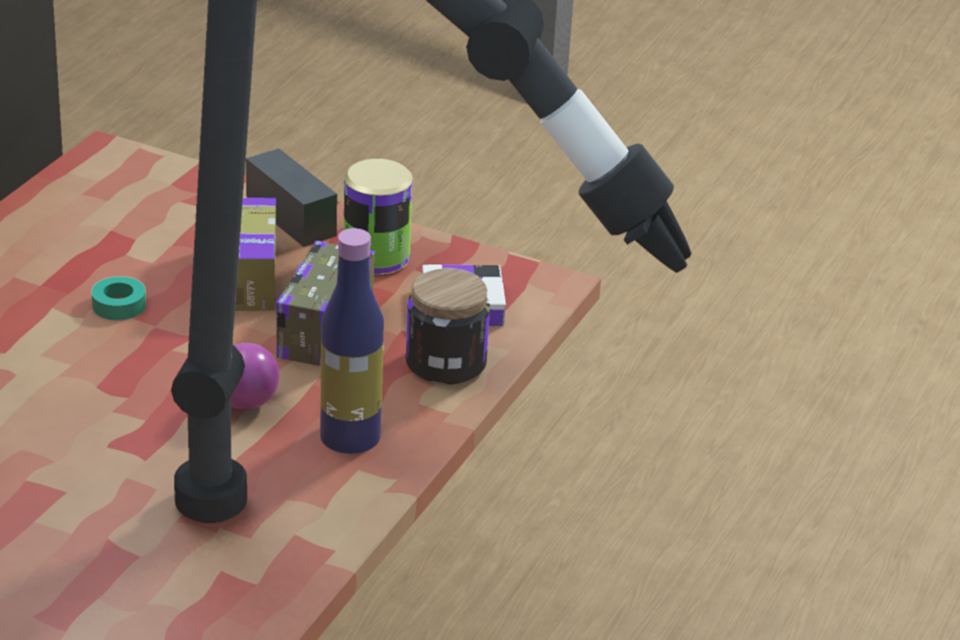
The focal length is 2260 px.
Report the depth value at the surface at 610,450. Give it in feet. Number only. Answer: 10.8
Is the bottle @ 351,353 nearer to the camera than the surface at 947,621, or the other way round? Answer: bottle @ 351,353
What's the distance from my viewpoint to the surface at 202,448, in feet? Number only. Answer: 6.8
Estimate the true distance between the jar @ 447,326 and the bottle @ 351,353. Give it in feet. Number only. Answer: 0.5
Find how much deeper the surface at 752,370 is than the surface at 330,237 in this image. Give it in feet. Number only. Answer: 3.0
